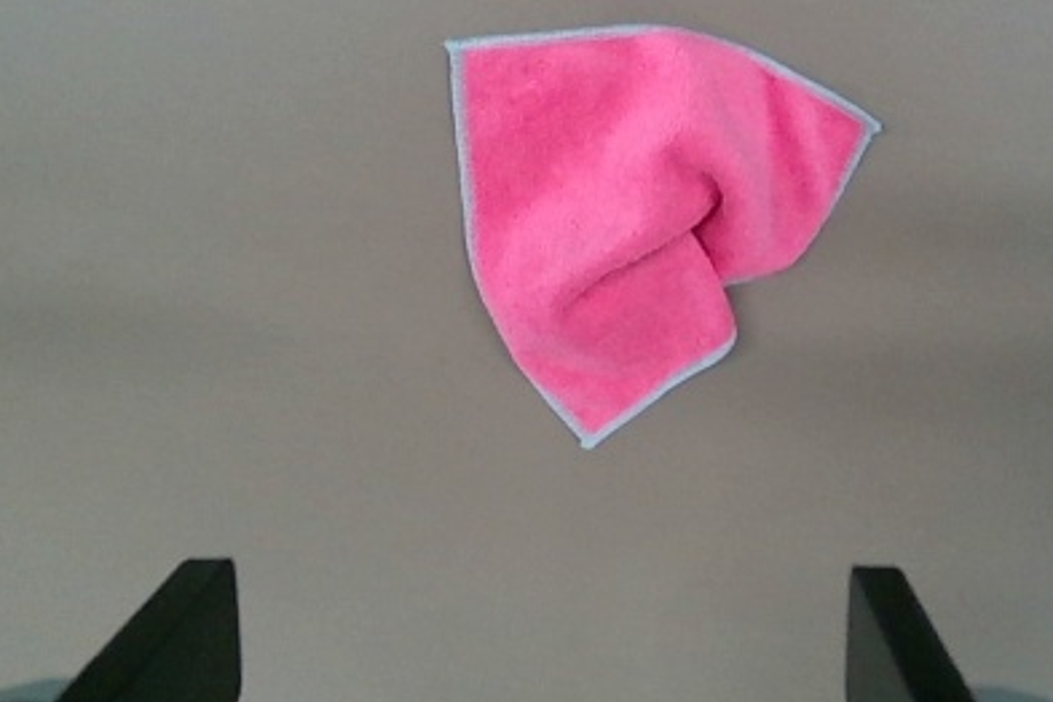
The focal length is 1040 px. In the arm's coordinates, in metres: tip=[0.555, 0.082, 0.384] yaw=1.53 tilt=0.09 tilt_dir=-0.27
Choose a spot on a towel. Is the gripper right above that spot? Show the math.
Towel: pixel (649, 167)
Going straight down, the gripper lands at: (609, 180)
Offset right in the image ≈ 0.021 m
Offset up in the image ≈ 0.007 m
Image right, in the arm's axes = (cos(yaw), sin(yaw)) = (cos(1.53), sin(1.53)) = (0.041, 0.999)
Image up, in the arm's axes = (-sin(yaw), cos(yaw)) = (-0.999, 0.041)
Move = offset right · image right + offset up · image up = 0.021 · (0.041, 0.999) + 0.007 · (-0.999, 0.041) = (-0.006, 0.021) m
Goal = tip + move = (0.555, 0.082) + (-0.006, 0.021) = (0.549, 0.103) m
Distance to move = √((-0.006)² + 0.021²) = 0.022 m
Lined up (within 0.02 m)? 0.022 ≥ 0.02, so no
